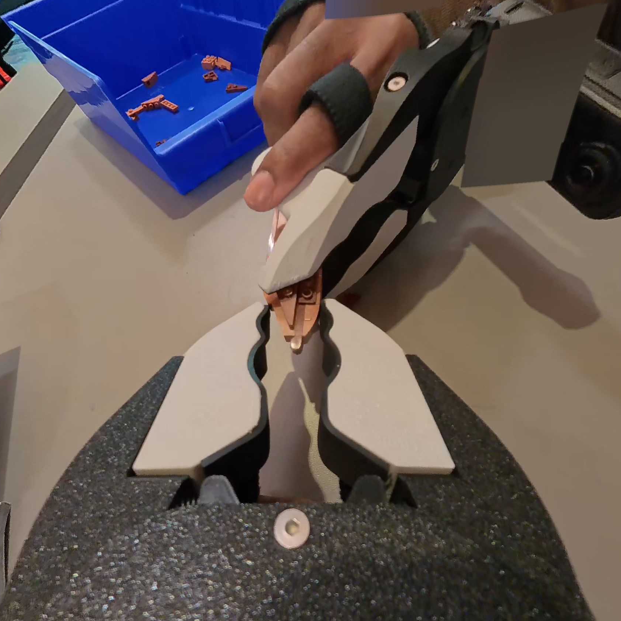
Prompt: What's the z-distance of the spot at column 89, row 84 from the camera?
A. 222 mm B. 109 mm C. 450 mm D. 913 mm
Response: A

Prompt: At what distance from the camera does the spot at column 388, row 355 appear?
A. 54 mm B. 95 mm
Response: B

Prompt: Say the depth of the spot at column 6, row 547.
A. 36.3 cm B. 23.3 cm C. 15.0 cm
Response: C

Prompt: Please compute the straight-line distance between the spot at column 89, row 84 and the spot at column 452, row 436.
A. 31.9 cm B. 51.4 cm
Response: A

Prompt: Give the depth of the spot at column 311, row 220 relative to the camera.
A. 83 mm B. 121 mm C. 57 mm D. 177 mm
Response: B

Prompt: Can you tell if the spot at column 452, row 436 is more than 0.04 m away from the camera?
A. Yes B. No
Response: A

